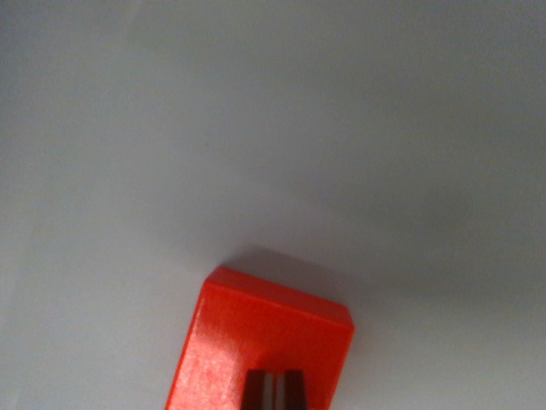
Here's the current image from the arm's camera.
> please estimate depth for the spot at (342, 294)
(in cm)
about 16.4 cm
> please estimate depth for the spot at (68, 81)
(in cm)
about 16.4 cm
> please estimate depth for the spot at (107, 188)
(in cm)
about 16.6 cm
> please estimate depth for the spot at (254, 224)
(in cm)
about 16.4 cm
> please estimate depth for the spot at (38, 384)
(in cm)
about 17.3 cm
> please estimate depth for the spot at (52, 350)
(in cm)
about 17.2 cm
